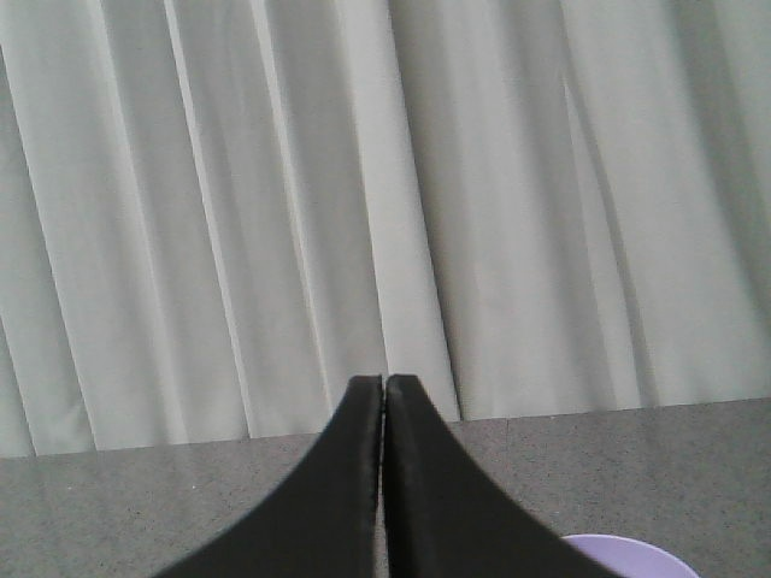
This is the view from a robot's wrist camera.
For the jaws to point directly at the round matte lavender-purple plastic bowl, the camera frame direction is down.
In this image, the depth of the round matte lavender-purple plastic bowl is roughly 0.435 metres.
Compared with the jaws, the round matte lavender-purple plastic bowl is off to the right.
